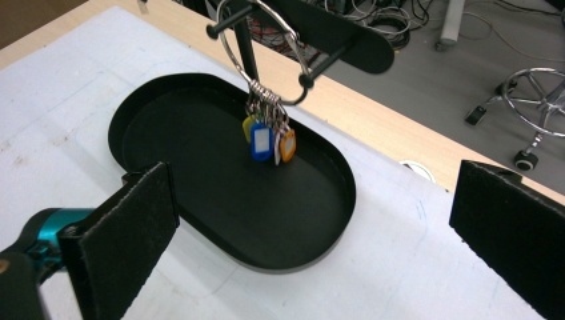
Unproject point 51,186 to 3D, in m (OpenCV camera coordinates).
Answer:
(-0.262, 0.030, 0.326)

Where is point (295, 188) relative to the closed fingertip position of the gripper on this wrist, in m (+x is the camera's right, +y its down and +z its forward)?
(0.005, 0.025, 0.202)

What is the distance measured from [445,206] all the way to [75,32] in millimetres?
594

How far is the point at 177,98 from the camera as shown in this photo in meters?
0.38

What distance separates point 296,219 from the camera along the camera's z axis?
0.30m

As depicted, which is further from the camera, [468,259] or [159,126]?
[159,126]

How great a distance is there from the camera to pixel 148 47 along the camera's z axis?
1.442 ft

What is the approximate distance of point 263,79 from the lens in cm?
41.1

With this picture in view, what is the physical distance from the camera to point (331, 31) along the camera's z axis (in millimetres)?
166

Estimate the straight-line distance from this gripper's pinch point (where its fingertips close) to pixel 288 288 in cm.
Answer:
19.2

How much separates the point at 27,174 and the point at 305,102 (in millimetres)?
349

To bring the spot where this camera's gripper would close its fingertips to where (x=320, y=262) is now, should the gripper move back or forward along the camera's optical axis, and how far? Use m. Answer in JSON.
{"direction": "forward", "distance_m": 0.165}

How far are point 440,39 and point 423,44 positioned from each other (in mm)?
83

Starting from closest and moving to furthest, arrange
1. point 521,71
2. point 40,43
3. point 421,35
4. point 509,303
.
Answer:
point 509,303, point 40,43, point 521,71, point 421,35

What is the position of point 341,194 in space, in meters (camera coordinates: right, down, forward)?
(0.063, 0.037, 0.308)

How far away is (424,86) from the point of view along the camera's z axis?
124.8cm

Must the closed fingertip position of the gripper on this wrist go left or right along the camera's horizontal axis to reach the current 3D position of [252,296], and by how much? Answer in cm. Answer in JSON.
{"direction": "left", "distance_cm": 3.6}

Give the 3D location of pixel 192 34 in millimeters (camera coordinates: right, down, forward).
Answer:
(-144, -202, 465)

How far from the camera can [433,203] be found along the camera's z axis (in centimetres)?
30.3

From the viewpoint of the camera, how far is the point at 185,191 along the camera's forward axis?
318 millimetres

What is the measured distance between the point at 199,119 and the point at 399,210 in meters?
0.26

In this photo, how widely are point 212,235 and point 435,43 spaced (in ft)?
4.92

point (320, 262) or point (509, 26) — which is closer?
point (320, 262)

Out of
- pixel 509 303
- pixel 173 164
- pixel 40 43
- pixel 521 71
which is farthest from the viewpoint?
pixel 521 71

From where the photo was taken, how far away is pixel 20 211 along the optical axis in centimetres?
31.2

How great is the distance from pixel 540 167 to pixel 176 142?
123.1 cm
